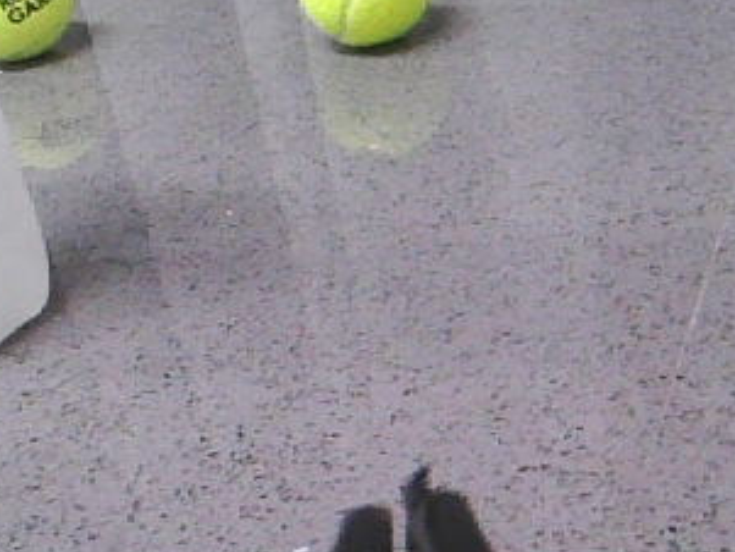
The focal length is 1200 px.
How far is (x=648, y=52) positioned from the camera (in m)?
0.563

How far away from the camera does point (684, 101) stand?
1.680 feet

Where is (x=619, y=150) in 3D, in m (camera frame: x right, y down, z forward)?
(0.101, -0.051, 0.483)

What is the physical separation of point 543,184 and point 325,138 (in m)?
0.108

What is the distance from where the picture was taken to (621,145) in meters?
0.487

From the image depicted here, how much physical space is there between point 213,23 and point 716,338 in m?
0.390

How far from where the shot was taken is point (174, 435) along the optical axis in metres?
0.364

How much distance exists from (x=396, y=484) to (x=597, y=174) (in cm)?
18.5

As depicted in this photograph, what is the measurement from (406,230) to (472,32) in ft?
0.650

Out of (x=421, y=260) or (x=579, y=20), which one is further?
(x=579, y=20)

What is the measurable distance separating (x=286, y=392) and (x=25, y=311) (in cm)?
10.6

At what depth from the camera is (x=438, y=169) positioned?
48.9 cm

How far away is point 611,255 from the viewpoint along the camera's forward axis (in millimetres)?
417

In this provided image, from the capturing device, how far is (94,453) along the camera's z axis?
0.362m

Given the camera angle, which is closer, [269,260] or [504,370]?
[504,370]

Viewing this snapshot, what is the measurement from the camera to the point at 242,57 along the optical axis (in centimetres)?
62.2

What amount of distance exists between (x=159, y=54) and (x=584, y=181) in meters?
0.273

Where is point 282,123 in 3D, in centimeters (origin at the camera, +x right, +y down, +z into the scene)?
(-3.9, -7.0, 54.8)

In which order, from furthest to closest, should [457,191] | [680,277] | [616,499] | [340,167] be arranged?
[340,167], [457,191], [680,277], [616,499]

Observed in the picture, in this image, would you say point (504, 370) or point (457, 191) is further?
point (457, 191)

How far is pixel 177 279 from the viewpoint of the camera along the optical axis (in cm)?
44.2

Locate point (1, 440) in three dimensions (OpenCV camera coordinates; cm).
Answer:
(-11.2, 5.1, 37.3)

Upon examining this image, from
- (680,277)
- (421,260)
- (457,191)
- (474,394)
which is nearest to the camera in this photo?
(474,394)
